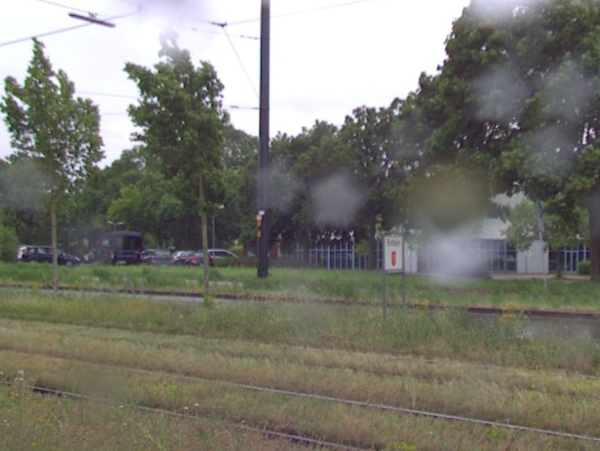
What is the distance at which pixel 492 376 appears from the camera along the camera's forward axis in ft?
30.3

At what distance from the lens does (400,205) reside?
3982cm

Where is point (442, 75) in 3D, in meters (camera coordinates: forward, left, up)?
(30.88, -5.38, 5.51)

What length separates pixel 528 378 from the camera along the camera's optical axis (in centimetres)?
906

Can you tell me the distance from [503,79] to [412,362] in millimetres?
20401

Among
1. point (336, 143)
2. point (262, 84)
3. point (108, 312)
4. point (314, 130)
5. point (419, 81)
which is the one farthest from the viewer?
point (314, 130)

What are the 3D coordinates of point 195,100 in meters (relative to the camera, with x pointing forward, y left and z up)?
(17.94, 2.29, 2.65)

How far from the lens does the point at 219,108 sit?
1774 centimetres

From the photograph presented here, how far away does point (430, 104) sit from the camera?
35.9 m

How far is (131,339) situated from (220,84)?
6791 millimetres

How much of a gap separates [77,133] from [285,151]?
32.0m

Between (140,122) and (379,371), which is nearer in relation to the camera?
(379,371)

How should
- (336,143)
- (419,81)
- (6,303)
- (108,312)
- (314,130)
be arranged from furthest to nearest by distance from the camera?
(314,130), (336,143), (419,81), (6,303), (108,312)

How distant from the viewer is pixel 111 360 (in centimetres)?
1079

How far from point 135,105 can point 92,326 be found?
5.20 meters

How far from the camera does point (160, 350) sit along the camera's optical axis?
11.7m

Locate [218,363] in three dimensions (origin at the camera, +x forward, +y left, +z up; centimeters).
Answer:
(1014, 101, -167)

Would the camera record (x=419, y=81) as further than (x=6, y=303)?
Yes

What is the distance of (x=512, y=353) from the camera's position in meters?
10.9

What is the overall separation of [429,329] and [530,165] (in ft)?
50.7

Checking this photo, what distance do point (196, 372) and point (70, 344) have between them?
3.25m

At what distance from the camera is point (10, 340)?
12855 millimetres

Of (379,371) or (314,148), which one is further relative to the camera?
(314,148)
